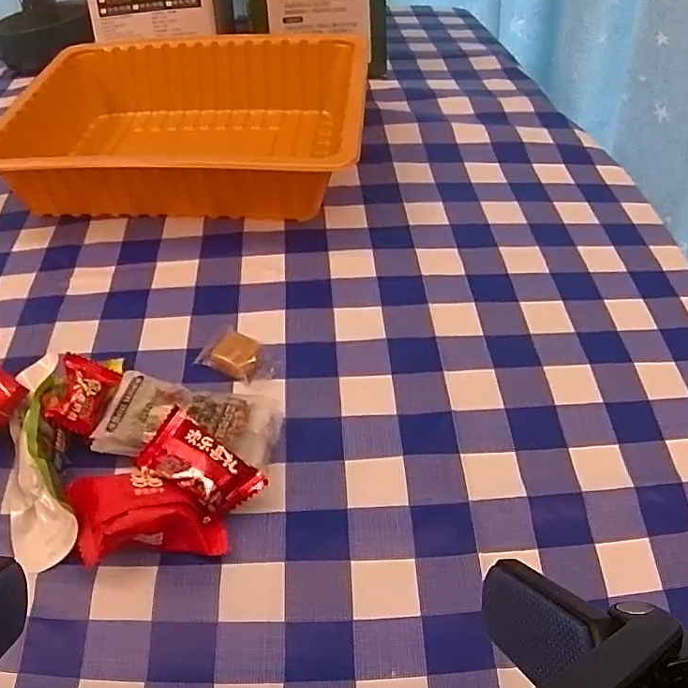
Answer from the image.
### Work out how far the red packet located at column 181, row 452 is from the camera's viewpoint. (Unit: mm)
About 310 mm from the camera.

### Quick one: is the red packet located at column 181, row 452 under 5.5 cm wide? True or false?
true

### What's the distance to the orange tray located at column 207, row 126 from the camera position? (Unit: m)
0.570 m.

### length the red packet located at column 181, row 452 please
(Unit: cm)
That's around 5.0 cm.

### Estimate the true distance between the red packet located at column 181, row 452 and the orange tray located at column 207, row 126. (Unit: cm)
I'd say 36.5 cm.

